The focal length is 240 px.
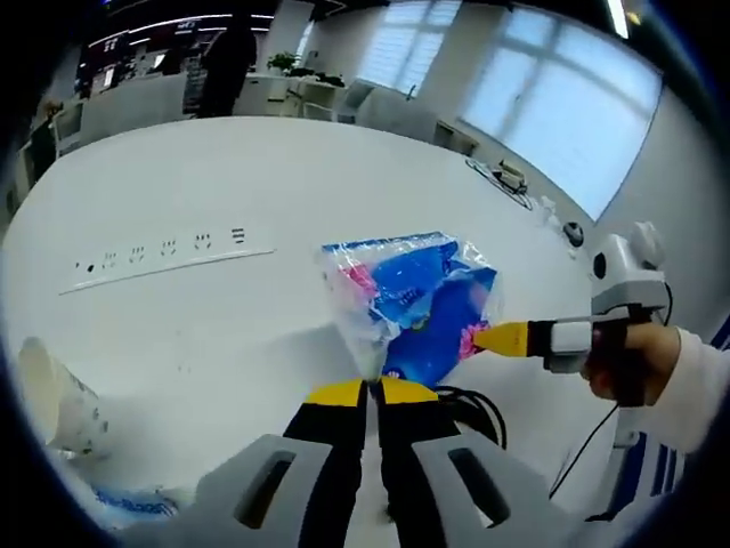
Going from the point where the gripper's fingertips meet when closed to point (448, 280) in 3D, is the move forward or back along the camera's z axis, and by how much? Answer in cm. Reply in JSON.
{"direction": "forward", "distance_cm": 3.7}

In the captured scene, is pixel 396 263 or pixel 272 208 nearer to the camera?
pixel 396 263

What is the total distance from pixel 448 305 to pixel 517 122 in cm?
236.0

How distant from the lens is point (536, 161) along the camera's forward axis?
1576 millimetres

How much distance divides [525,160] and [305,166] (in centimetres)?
208.6

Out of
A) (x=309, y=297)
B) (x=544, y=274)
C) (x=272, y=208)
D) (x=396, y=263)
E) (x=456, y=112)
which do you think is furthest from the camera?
(x=456, y=112)

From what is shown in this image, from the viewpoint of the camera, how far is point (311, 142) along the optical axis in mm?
502

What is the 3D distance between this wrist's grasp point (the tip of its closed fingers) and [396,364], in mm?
21

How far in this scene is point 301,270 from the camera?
0.235 metres

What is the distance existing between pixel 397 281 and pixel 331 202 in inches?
9.23

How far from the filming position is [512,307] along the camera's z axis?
1.061 feet

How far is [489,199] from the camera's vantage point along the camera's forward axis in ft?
2.267

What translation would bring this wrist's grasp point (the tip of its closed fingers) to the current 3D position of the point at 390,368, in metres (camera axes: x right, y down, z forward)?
(0.014, 0.007, 0.012)

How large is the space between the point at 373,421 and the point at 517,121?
2444mm

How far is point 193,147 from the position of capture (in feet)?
1.097

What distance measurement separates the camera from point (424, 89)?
87.73 inches

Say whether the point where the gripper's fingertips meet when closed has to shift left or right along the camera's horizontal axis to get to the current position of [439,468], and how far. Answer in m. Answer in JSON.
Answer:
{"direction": "right", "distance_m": 0.020}

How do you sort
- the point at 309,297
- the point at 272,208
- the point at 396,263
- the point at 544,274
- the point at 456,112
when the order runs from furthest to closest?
the point at 456,112, the point at 544,274, the point at 272,208, the point at 309,297, the point at 396,263

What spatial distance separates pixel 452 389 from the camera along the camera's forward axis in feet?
0.580

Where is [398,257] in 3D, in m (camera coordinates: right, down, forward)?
(0.017, -0.009, 0.152)

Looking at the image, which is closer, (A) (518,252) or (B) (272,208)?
(B) (272,208)

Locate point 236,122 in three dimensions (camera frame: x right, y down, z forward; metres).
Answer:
(-0.365, -0.401, 0.484)

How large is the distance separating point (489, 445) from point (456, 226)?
16.85 inches

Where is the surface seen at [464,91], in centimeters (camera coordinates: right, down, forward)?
(97.4, -188.2, 187.6)

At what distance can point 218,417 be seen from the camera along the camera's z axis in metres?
0.117

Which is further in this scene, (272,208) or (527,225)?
(527,225)

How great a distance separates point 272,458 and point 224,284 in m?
0.180
